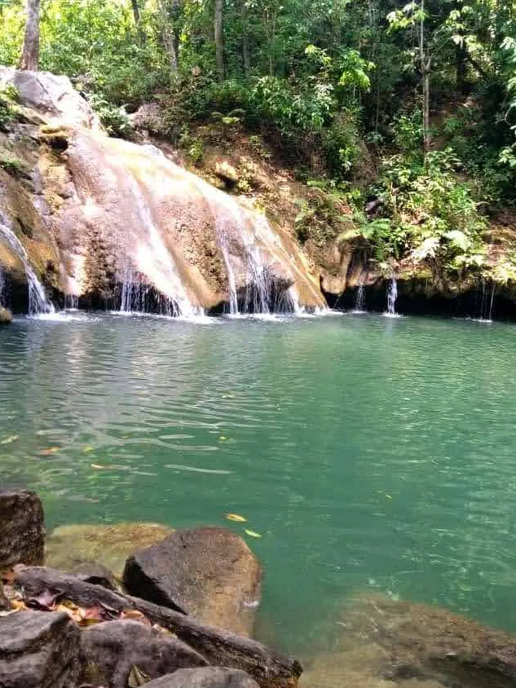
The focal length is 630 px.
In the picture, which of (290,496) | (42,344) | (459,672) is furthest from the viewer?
(42,344)

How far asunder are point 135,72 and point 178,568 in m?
21.7

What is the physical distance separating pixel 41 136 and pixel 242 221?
18.2 feet

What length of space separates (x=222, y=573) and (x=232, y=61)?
22822 millimetres

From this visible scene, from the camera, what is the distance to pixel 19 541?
3347 mm

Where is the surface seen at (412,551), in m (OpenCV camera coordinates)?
(1.04, 1.39, 4.34)

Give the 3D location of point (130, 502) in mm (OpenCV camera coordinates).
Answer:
(-940, 1161, 4687)

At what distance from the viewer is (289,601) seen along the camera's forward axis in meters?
3.72

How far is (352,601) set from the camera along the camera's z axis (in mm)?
3733

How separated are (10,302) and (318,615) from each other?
10.4 meters

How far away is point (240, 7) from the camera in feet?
72.3

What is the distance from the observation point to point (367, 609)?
367cm

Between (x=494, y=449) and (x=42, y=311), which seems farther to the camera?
(x=42, y=311)

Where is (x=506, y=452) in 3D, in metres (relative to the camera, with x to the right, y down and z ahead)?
(2.51, 1.10, 6.50)

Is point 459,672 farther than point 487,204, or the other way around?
point 487,204

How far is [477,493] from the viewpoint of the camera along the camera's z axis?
5.39 m

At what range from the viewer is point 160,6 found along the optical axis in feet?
73.6

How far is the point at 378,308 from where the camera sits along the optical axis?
2018cm

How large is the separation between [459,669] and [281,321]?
12.3 meters

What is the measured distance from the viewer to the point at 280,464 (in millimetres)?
5661

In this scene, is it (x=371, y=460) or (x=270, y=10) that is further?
(x=270, y=10)

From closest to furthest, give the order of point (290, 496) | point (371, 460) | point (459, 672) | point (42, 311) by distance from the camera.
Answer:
point (459, 672) → point (290, 496) → point (371, 460) → point (42, 311)

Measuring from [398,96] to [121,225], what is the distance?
15542 millimetres
